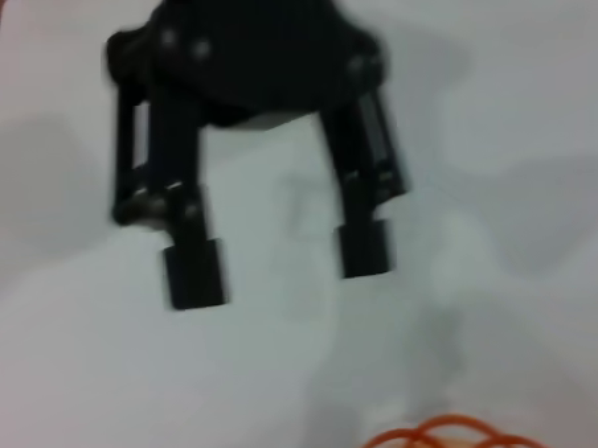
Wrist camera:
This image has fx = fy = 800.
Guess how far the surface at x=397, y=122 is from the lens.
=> 47.6 cm
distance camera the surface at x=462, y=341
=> 37.2 cm
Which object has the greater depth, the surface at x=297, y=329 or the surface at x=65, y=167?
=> the surface at x=65, y=167
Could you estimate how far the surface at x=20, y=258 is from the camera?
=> 41.8 cm
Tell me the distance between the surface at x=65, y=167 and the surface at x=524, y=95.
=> 27.4 cm
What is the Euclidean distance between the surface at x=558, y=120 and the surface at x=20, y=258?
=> 31.0 cm
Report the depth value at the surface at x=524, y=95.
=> 48.8 cm
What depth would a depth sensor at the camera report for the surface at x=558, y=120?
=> 47.2 cm
